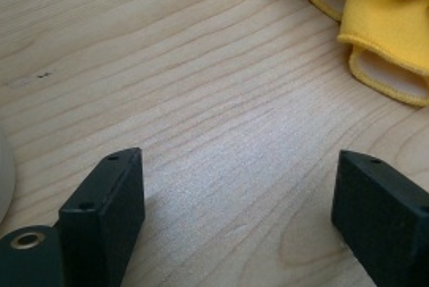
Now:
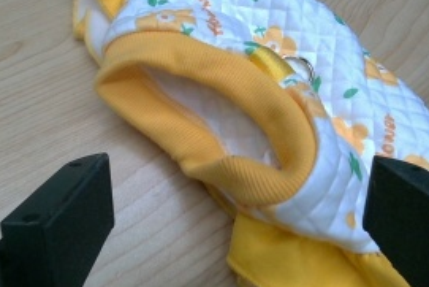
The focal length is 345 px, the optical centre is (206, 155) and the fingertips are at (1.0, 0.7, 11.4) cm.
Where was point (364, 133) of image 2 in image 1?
out of view
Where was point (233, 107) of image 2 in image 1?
out of view
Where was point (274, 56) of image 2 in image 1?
out of view
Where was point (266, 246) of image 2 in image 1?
[385, 15]
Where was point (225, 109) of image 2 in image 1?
out of view
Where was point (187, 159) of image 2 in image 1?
out of view
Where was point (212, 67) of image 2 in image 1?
out of view
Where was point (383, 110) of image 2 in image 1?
out of view
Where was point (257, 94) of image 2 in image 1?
out of view
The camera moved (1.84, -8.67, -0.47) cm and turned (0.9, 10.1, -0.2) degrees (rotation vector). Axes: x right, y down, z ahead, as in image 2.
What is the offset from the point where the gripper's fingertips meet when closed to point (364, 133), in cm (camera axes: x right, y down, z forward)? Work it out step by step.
Same point in image 1: out of view, so can't triangulate
Depth ≈ 17.8 cm
Right of the camera = (x - centre x) * depth / focal length = (364 - 206) * 17.8 / 345 = 8.2 cm
Down from the camera = (y - centre y) * depth / focal length = (133 - 155) * 17.8 / 345 = -1.1 cm
Offset = (right, down, depth) - fingertips = (8.2, -1.1, 17.8) - (1.0, 0.7, 11.4) = (7.2, -1.8, 6.4) cm
Would closing now pinch that exact spot? no
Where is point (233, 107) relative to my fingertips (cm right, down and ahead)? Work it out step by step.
Same point in image 1: out of view, so can't triangulate
Depth ≈ 16.6 cm
Right of the camera = (x - centre x) * depth / focal length = (233 - 206) * 16.6 / 345 = 1.3 cm
Down from the camera = (y - centre y) * depth / focal length = (107 - 155) * 16.6 / 345 = -2.3 cm
Offset = (right, down, depth) - fingertips = (1.3, -2.3, 16.6) - (1.0, 0.7, 11.4) = (0.3, -3.0, 5.2) cm
Would closing now pinch that exact spot? no
